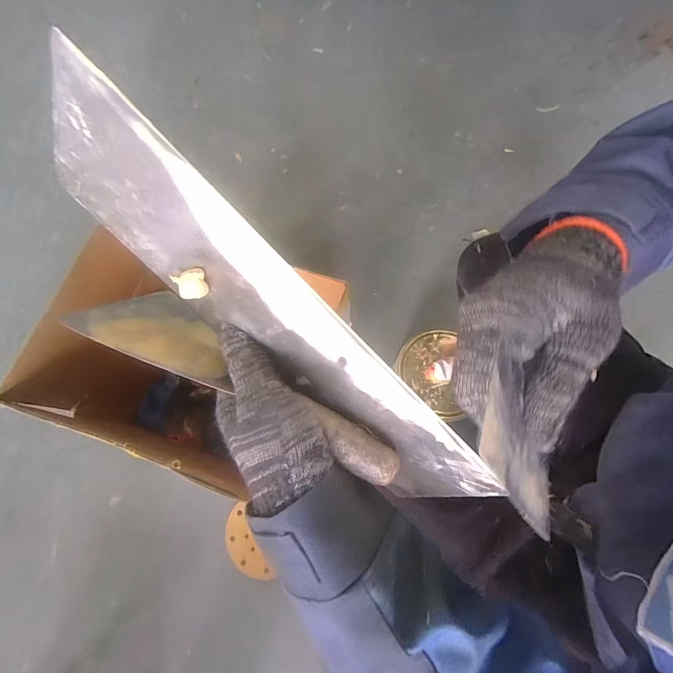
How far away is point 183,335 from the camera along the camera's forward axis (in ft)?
0.83

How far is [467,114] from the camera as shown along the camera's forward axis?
99.7cm

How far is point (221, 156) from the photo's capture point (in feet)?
3.12

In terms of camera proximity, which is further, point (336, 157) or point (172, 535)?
point (336, 157)

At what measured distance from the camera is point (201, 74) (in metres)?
1.01

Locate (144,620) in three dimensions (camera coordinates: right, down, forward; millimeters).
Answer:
(-323, 478, 627)

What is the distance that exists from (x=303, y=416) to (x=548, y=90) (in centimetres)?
126.9

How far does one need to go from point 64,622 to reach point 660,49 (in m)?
1.94

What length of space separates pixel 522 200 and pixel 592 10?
79.1cm

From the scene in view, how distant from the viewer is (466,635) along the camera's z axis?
193mm

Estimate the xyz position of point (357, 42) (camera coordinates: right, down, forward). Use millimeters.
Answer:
(68, -970, 1232)

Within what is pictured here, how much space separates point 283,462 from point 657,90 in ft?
4.70

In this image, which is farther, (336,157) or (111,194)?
(336,157)

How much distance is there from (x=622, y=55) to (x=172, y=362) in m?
1.51

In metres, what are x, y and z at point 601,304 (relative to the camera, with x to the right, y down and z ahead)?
(0.139, -0.017, 0.195)

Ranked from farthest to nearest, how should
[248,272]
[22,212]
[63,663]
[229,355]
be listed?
[22,212] > [63,663] > [229,355] > [248,272]

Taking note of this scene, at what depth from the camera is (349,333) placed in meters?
0.19

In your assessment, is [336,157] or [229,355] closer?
[229,355]

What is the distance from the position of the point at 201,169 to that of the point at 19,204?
16.79 inches

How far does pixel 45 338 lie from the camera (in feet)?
1.44

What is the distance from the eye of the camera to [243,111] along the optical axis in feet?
3.29

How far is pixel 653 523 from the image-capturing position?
0.750ft

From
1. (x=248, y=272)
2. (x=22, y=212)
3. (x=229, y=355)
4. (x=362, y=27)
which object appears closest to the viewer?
(x=248, y=272)
